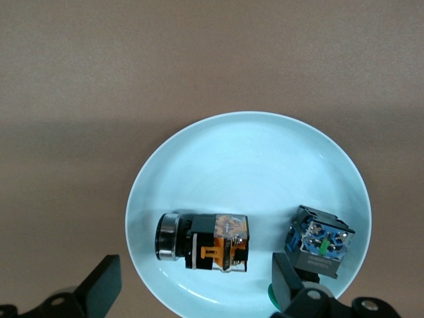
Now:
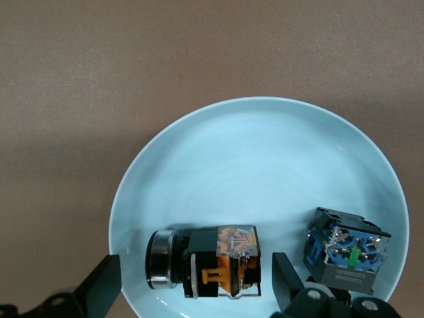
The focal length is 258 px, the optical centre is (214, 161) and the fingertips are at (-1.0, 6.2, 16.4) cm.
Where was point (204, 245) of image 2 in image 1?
[204, 227]
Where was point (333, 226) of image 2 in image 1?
[310, 221]
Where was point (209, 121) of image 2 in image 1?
[216, 127]
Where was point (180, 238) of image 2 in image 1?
[184, 220]
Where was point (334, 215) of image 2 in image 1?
[312, 212]
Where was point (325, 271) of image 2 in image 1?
[300, 256]
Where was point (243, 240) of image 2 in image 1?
[236, 226]
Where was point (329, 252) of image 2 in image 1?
[304, 241]
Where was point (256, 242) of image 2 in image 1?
[246, 229]
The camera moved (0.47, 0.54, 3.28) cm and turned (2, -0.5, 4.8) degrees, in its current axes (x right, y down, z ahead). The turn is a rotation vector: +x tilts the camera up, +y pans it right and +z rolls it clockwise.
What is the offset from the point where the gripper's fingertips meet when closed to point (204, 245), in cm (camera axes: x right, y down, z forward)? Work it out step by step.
In image 1: (204, 227)
Lens distortion: small
Without the rotation = (204, 227) rotated by (-2, 0.5, -4.8) degrees = (212, 237)
Disparity in x = 212 - 204 = 8 px, too small to triangulate
Depth by eye ≈ 15.0 cm
Right of the camera = (x - centre x) · depth / focal length = (204 - 214) · 15.0 / 258 = -0.6 cm
Down from the camera = (y - centre y) · depth / focal length = (245 - 161) · 15.0 / 258 = 4.9 cm
From the fingertips = (right, down, depth) - fingertips = (-0.6, 4.9, 15.0) - (-1.0, 6.2, 16.4) = (0.4, -1.3, -1.4) cm
Is that point where the fingertips would close? maybe
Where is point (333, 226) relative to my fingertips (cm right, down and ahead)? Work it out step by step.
In image 1: (310, 221)
Lens distortion: small
Without the rotation = (310, 221) rotated by (-2, 0.5, -4.8) degrees = (319, 222)
Disparity in x = 319 - 333 = -14 px
Pixels from centre = 319 - 214 = 105 px
Depth = (focal length · move right - pixels from centre · move ahead) / disparity = (258 · 0.47 - 105 · 3.28) / (-14) = (121.26 - 344.4) / (-14) = -223.14 / (-14) = 15.9 cm
Right of the camera = (x - centre x) · depth / focal length = (333 - 214) · 15.9 / 258 = 7.3 cm
Down from the camera = (y - centre y) · depth / focal length = (226 - 161) · 15.9 / 258 = 4.0 cm
From the fingertips = (right, down, depth) - fingertips = (7.3, 4.0, 15.9) - (-1.0, 6.2, 16.4) = (8.3, -2.2, -0.5) cm
Is that point where the fingertips would close? no
